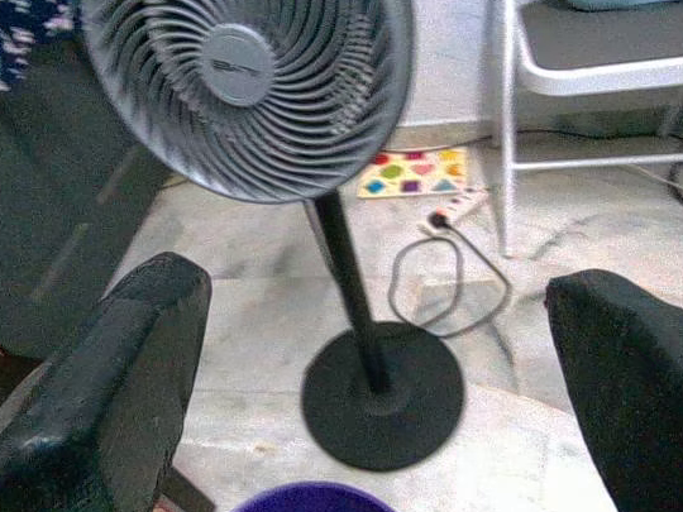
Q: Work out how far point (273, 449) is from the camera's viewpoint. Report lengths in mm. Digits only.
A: 887
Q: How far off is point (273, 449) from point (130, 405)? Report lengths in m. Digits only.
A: 0.886
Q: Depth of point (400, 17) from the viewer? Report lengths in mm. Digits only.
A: 352
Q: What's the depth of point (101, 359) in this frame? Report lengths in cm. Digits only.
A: 6.3
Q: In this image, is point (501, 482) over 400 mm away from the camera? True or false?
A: True
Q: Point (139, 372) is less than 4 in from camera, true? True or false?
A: True
